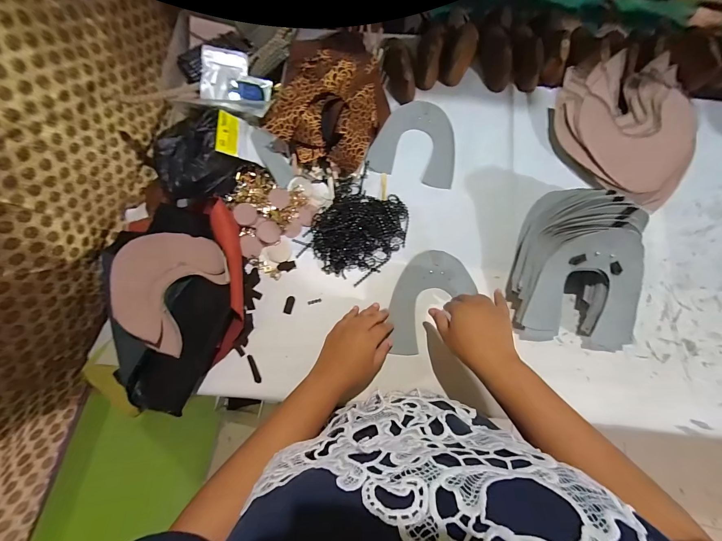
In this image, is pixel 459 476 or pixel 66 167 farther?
pixel 66 167

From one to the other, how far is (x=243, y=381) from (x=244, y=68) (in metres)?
0.51

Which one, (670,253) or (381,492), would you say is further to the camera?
(670,253)

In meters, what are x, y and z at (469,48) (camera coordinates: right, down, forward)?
(0.203, -0.413, 0.573)

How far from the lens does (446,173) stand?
53.5 centimetres

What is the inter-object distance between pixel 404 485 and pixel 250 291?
37.3 centimetres

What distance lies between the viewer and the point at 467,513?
6.46 inches

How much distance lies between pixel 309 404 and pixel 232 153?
1.228 ft

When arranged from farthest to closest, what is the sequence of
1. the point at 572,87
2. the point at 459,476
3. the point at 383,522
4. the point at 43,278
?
the point at 572,87, the point at 43,278, the point at 459,476, the point at 383,522

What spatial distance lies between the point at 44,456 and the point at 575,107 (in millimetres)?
1027

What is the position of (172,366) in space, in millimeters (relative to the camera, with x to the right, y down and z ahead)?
(-263, 134, 430)

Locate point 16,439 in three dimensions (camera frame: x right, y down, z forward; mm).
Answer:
(-480, 236, 429)

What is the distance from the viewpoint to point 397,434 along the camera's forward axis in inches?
9.93

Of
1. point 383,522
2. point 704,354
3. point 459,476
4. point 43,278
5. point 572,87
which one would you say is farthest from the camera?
point 572,87

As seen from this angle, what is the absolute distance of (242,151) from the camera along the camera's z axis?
47.7cm

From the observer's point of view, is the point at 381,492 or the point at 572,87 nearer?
the point at 381,492

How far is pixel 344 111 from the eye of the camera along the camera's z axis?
475 millimetres

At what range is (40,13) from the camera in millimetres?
351

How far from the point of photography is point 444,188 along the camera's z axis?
0.53 m

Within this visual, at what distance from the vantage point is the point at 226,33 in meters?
0.54

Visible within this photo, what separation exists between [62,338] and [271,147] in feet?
1.41

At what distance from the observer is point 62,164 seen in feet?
1.34

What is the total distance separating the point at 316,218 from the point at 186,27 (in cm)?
40.6
